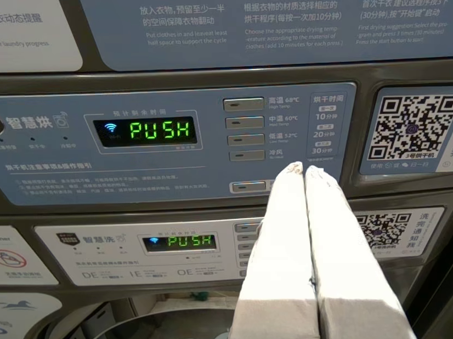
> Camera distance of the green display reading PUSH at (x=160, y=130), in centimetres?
About 25.5 cm.
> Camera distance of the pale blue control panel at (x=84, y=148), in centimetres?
About 26.3 cm.
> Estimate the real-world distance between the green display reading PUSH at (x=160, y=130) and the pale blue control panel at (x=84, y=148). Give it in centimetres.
roughly 6.0 cm
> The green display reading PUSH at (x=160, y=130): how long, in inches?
I'd guess 2.7 in.
